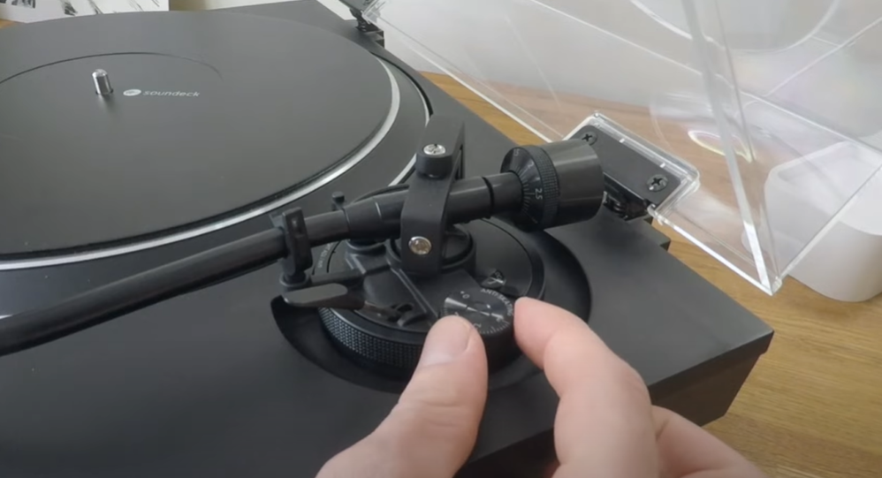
[INFO] the spot at [369, 379] vs the spot at [11, 115] closest: The spot at [369, 379].
[INFO] closest between the round black dial @ [556, 184] and the spot at [796, 354]: The round black dial @ [556, 184].
[INFO] line length the spot at [250, 72] to the spot at [11, 115]: 4.4 inches.
[INFO] sensor-to-anti-skate dial @ [487, 319] distance: 15.1 inches.
[INFO] direct distance the spot at [796, 354]–the round black dial @ [556, 184]: 6.2 inches.
[INFO] the spot at [250, 72] camera distance: 22.5 inches.
[INFO] estimated 3D distance, the anti-skate dial @ [487, 319] to the spot at [369, 379]: 1.7 inches.
